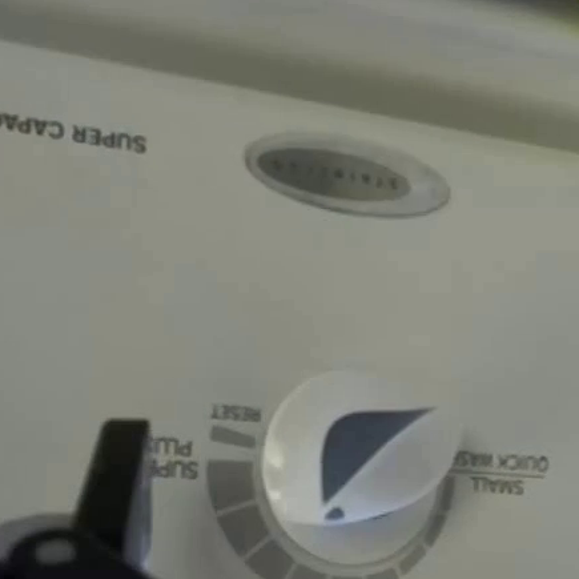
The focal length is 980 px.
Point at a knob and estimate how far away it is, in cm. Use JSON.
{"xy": [361, 443], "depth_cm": 18.5}
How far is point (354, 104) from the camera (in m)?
0.25
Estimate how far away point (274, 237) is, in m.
0.21
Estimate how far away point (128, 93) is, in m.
0.20
